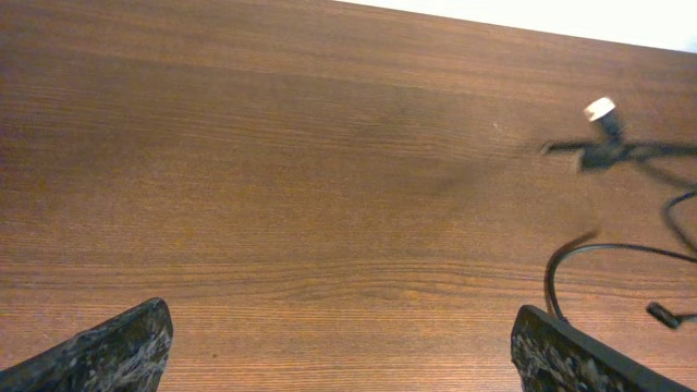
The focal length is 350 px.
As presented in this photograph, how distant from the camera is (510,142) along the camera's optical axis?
0.469 metres

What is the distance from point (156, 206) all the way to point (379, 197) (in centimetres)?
23.4

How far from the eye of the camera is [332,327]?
13.34 inches

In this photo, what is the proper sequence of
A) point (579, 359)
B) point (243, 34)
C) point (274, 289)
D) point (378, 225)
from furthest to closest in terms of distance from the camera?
point (243, 34) > point (378, 225) > point (274, 289) > point (579, 359)

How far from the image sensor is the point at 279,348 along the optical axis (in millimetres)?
323

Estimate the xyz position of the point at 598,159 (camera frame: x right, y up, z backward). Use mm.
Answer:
(259, 39, -364)

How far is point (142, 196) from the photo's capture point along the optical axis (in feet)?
1.172

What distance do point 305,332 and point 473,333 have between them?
170 millimetres

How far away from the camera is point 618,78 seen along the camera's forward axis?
0.559 meters

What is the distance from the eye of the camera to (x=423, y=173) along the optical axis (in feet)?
1.397

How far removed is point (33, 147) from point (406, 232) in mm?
399

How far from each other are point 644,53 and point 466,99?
37.6 cm

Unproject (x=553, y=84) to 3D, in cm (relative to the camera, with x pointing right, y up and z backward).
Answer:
(30.8, 16.9, -52.8)

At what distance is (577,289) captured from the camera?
399 millimetres

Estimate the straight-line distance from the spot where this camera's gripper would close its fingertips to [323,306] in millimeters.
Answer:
261

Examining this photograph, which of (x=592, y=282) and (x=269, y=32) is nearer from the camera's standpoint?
(x=592, y=282)

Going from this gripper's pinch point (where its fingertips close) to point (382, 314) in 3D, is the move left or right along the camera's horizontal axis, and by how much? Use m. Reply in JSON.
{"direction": "right", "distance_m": 0.034}

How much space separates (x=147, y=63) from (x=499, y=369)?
51.9 centimetres

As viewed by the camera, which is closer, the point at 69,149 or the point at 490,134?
the point at 69,149

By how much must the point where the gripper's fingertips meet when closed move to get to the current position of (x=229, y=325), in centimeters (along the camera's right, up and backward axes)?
(-10.9, -8.4, -22.9)

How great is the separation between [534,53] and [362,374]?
52.6 cm

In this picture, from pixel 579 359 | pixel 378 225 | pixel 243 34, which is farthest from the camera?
pixel 243 34

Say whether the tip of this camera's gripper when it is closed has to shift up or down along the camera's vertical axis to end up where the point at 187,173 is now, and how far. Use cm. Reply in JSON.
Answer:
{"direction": "up", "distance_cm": 5.8}

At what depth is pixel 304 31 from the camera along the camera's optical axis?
48.4cm

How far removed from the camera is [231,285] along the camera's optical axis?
1.109ft

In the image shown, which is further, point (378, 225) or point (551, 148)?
point (551, 148)

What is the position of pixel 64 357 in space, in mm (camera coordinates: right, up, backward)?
(-51, -29, -62)
